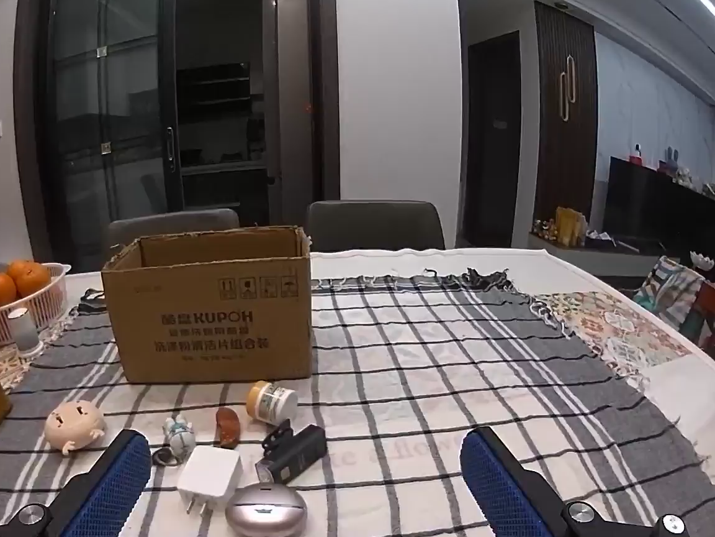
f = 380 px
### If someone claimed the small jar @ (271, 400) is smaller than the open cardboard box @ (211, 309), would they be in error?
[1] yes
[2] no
2

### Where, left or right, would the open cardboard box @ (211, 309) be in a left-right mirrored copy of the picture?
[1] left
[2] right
2

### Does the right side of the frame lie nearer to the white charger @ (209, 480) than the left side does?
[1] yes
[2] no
2

